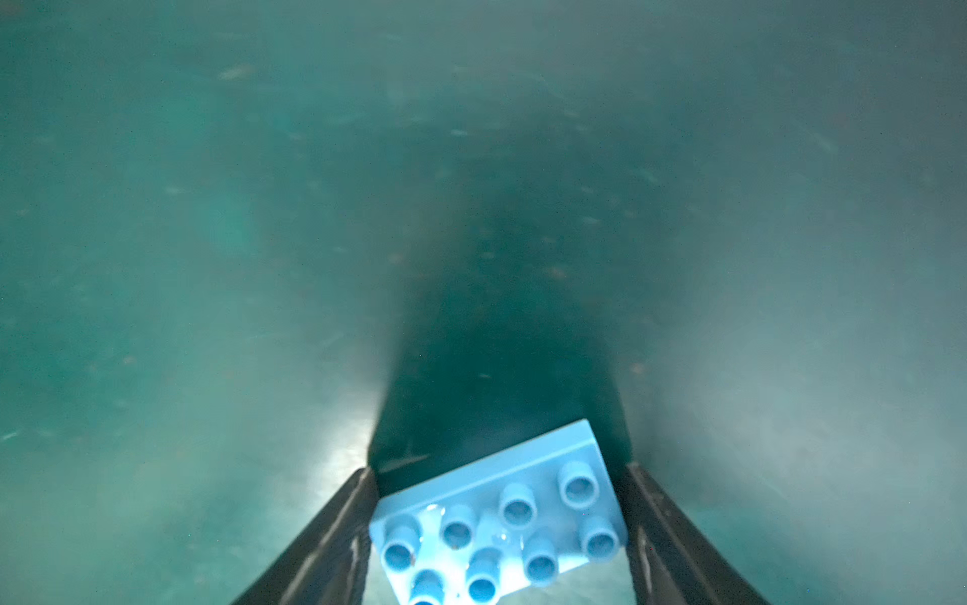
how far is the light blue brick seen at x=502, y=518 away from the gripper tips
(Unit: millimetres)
About 21 mm.
